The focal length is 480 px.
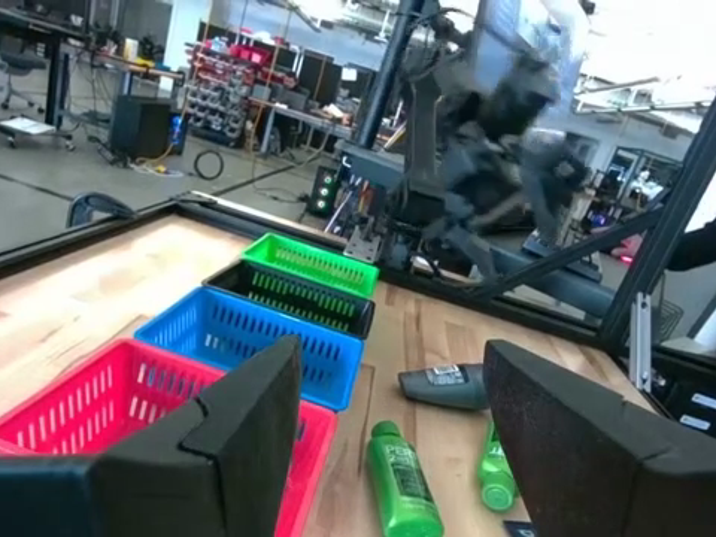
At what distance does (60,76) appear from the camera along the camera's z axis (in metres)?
3.517

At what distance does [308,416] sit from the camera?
0.318 meters

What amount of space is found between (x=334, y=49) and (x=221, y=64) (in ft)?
3.132

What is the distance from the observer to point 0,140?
3311 millimetres

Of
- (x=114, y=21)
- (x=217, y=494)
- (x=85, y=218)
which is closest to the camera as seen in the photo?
(x=217, y=494)

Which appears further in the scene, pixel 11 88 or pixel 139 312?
pixel 11 88

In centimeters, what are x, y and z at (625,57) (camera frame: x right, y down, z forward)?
(187.1, -147.6, 339.1)

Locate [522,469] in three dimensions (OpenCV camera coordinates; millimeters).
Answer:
(30, 37, 88)

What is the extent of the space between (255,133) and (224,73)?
0.540 meters

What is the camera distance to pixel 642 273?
75.2cm

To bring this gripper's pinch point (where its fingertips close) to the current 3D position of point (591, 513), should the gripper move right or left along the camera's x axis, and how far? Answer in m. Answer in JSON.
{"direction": "right", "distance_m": 0.025}

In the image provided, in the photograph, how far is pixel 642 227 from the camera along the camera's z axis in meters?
0.756

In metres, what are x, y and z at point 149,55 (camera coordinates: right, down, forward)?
(-1.668, -1.703, 3.833)

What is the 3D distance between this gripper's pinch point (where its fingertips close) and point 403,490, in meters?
0.246

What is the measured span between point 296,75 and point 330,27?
460 millimetres

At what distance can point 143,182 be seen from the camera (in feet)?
11.004

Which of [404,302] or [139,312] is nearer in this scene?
[139,312]

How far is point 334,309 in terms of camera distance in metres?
0.567

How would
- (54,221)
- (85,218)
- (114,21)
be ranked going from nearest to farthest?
(85,218) < (54,221) < (114,21)

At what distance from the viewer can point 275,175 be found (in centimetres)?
394.9

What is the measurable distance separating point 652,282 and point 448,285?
312 millimetres

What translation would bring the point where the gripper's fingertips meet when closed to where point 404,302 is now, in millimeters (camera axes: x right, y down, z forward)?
(62, 30, 619)

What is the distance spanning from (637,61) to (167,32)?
140.74 inches

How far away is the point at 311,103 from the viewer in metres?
4.060

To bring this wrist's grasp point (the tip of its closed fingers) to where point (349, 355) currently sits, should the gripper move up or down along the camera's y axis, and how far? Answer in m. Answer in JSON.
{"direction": "down", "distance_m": 0.059}

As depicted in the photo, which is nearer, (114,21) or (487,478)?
(487,478)

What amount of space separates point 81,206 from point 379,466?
1.898ft
